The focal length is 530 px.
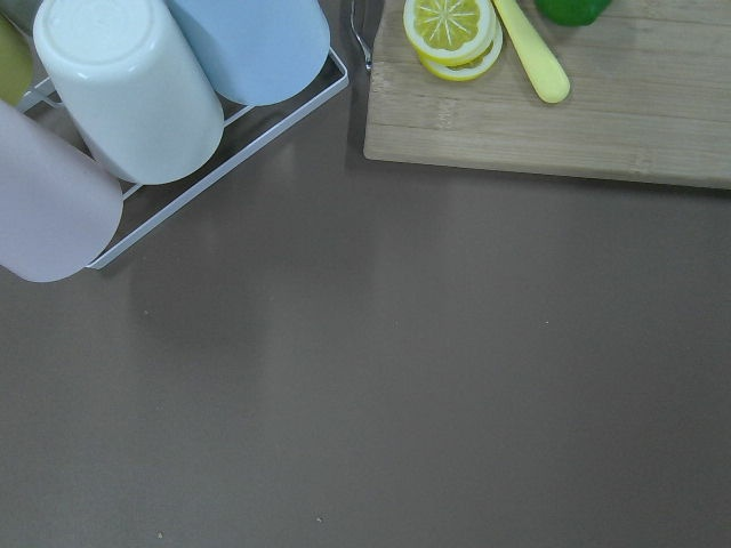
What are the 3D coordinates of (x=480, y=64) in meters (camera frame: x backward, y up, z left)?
(-0.352, 0.141, -0.076)

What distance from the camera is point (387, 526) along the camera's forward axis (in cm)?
35.4

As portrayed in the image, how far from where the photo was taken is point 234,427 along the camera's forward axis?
363 mm

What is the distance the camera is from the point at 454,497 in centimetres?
35.4

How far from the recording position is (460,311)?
363mm

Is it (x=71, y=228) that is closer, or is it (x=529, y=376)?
(x=71, y=228)

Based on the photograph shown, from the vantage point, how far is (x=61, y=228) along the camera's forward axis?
10.04 inches

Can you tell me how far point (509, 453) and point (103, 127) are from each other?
1.011ft

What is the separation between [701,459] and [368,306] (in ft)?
0.798

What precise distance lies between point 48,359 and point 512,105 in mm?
364

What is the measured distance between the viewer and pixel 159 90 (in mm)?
242

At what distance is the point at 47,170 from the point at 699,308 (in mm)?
395

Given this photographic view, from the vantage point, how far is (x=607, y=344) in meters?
0.358

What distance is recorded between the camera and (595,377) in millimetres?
356

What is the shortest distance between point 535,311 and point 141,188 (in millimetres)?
287

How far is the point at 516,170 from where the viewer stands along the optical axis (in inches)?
14.18

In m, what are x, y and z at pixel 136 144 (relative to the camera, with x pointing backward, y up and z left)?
(-0.260, 0.065, 0.112)

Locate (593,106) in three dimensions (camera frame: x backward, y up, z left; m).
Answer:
(-0.355, 0.114, -0.152)

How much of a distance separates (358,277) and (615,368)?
183 millimetres

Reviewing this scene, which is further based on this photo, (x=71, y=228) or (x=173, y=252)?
(x=173, y=252)
